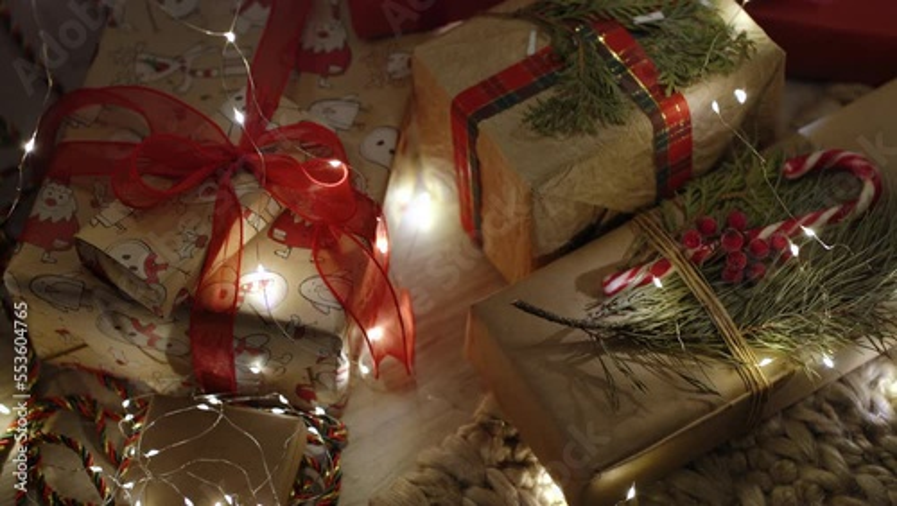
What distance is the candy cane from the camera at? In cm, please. I'd say 70.1 cm.
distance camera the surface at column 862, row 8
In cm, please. That's 78.9 cm.
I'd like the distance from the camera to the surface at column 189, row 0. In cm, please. I'd estimate 78.3 cm.
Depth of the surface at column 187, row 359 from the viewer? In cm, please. 71.9 cm from the camera.
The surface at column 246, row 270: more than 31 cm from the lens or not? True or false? True
